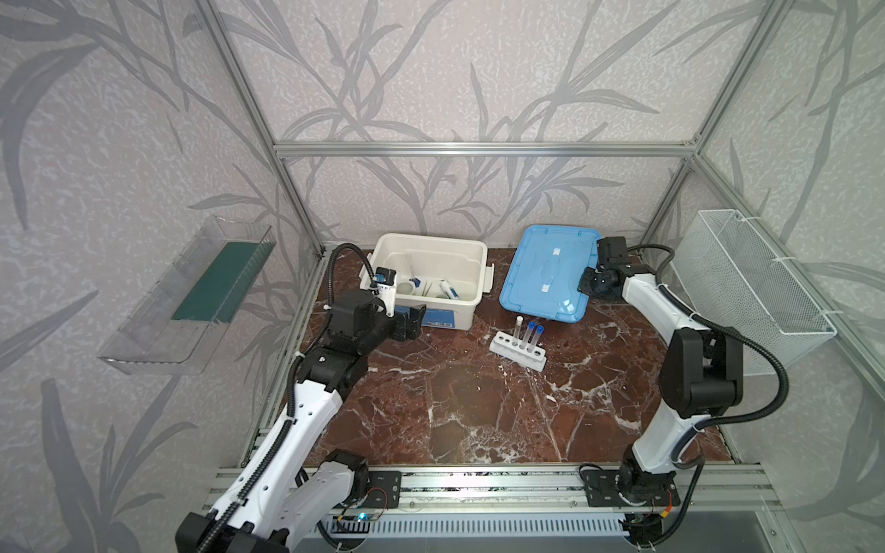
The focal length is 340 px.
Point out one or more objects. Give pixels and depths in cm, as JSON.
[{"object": "white test tube rack", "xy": [533, 356], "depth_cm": 92.4}]
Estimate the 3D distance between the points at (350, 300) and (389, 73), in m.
0.615
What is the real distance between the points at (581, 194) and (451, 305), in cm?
60.0
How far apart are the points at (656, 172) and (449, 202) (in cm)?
66.1
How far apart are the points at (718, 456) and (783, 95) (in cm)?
82.8
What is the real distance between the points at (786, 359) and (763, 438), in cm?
23.6
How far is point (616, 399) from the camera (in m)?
0.897
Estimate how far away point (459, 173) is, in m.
1.061
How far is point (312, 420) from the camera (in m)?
0.470
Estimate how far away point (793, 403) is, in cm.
70.9
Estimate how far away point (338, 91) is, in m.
0.874
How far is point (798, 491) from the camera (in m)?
0.701
